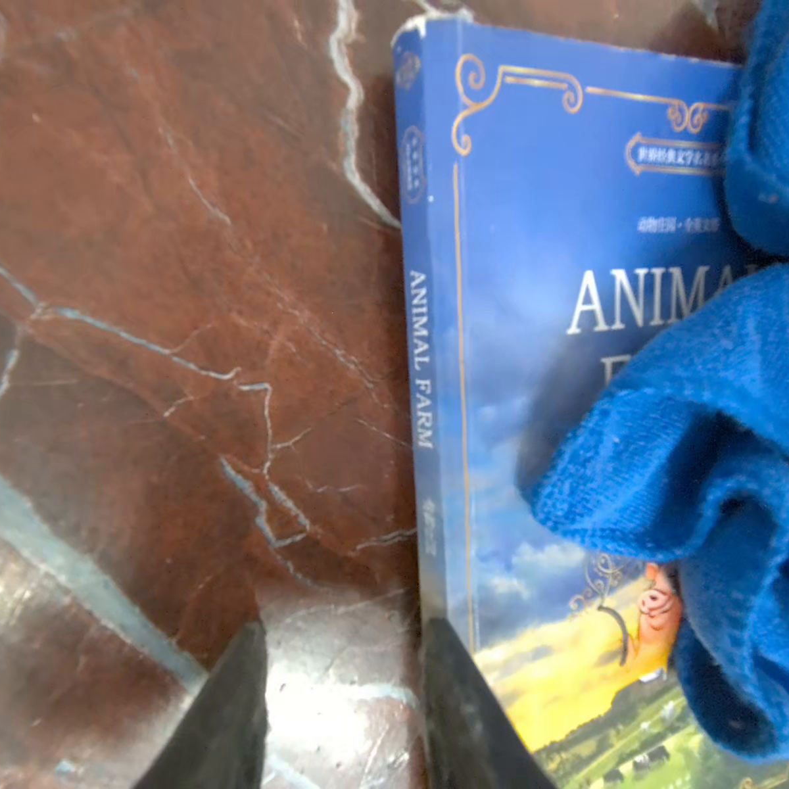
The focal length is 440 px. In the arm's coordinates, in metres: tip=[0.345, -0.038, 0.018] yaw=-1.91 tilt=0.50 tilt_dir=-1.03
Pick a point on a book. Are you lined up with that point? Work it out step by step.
Book: pixel (573, 242)
Going straight down, the gripper lands at: (332, 616)
Error right in the picture ≈ 0.050 m
Error up in the picture ≈ 0.080 m
Picture right, in the arm's axes = (cos(yaw), sin(yaw)) = (cos(-1.91), sin(-1.91)) = (-0.333, -0.943)
Picture up, in the arm's axes = (-sin(yaw), cos(yaw)) = (0.943, -0.333)
Move = error right · picture right + error up · picture up = 0.050 · (-0.333, -0.943) + 0.080 · (0.943, -0.333) = (0.059, -0.074) m
Goal = tip + move = (0.345, -0.038) + (0.059, -0.074) = (0.404, -0.112) m
Distance to move = √(0.059² + (-0.074)²) = 0.095 m
Lined up (within 0.02 m)? 0.095 ≥ 0.02, so no
